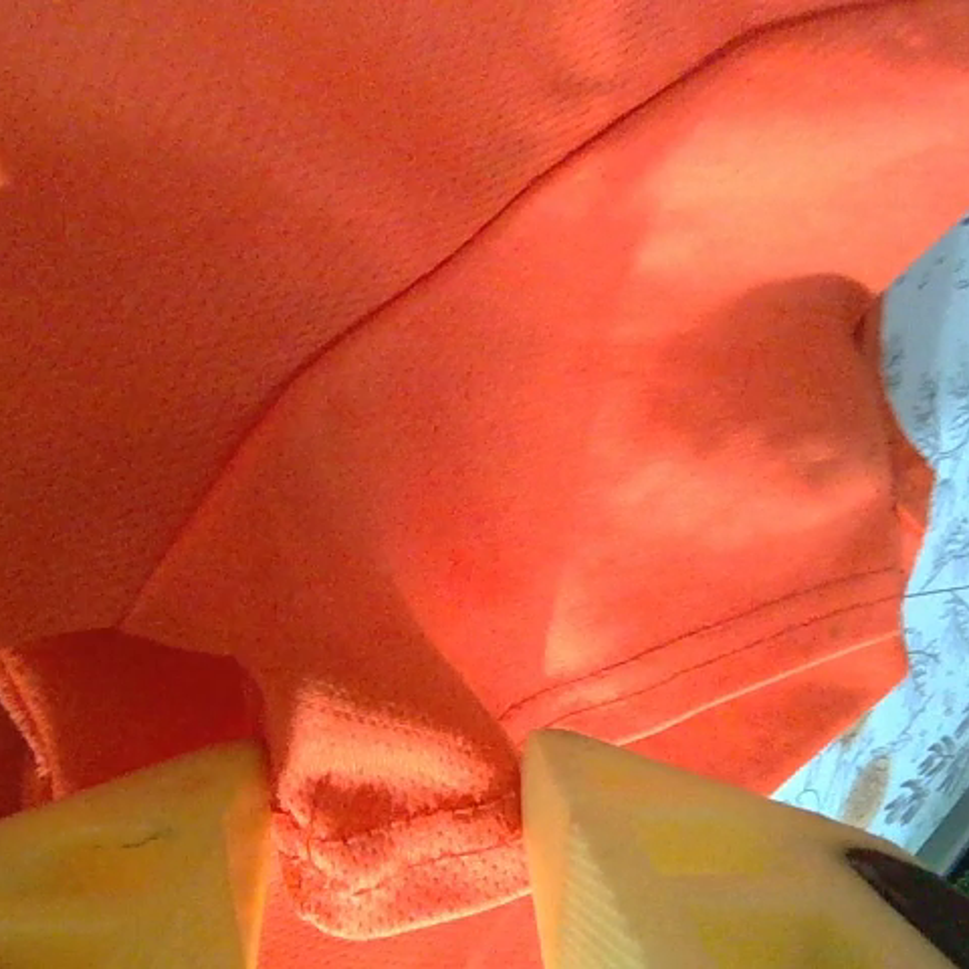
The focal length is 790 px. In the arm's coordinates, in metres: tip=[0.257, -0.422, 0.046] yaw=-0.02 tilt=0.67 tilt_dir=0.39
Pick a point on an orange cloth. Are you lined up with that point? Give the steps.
Orange cloth: at (400, 358)
Where the gripper would land if lowered vertically: (397, 773)
Gap right in the picture ≈ 0.010 m
Gap up in the picture ≈ 0.048 m
Picture right, in the arm's axes = (cos(yaw), sin(yaw)) = (cos(-0.02), sin(-0.02)) = (1.000, -0.020)
Picture up, in the arm's axes = (-sin(yaw), cos(yaw)) = (0.020, 1.000)
Move = gap right × picture right + gap up × picture up = 0.010 × (1.000, -0.020) + 0.048 × (0.020, 1.000) = (0.011, 0.048) m
Target = tip + move = (0.257, -0.422) + (0.011, 0.048) = (0.268, -0.374) m
Distance to move = √(0.011² + 0.048²) = 0.049 m
Lined up (within 0.02 m)? 0.049 ≥ 0.02, so no
